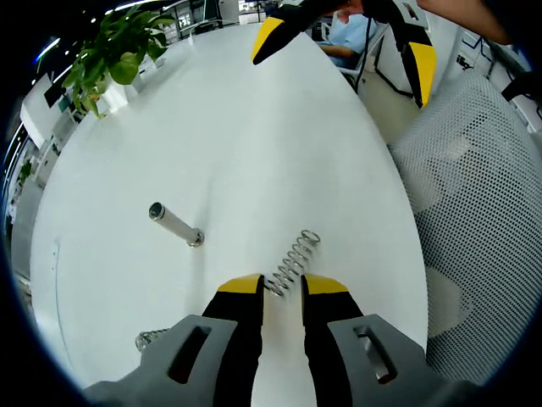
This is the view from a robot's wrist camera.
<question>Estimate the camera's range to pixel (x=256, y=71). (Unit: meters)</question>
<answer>0.284 m</answer>
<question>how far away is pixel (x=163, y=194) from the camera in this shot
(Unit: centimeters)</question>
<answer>15.8 cm</answer>
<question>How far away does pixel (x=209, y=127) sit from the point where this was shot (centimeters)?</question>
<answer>20.2 cm</answer>
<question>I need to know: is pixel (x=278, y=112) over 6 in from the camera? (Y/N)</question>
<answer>Y</answer>
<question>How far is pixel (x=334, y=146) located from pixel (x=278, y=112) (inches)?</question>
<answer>3.4 in</answer>
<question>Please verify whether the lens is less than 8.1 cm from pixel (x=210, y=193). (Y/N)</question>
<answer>N</answer>
